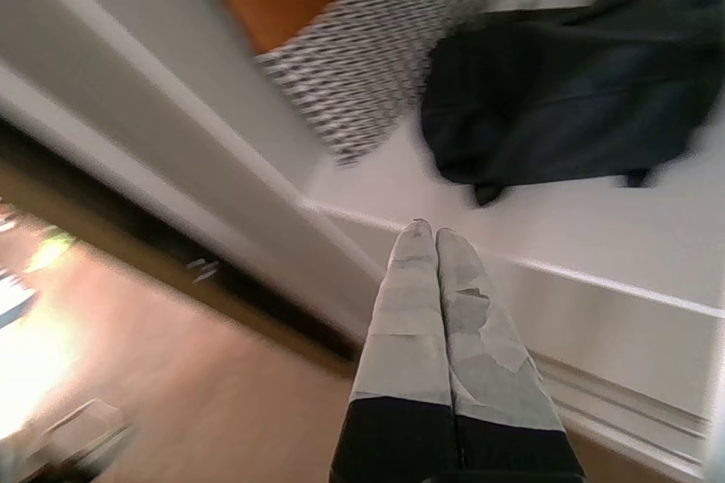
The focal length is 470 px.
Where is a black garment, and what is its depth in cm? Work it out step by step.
Pixel: (571, 91)
Endpoints: (421, 116), (722, 81)
Apparent size = sqrt((722 - 421)^2 + (116 - 81)^2) = 303 px
Real size: about 32.5 cm
Depth = focal length * real size / apparent size = 470 * 32.5 / 303 = 50.4 cm
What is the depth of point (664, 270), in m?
0.457
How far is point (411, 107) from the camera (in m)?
0.738
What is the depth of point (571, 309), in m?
0.959
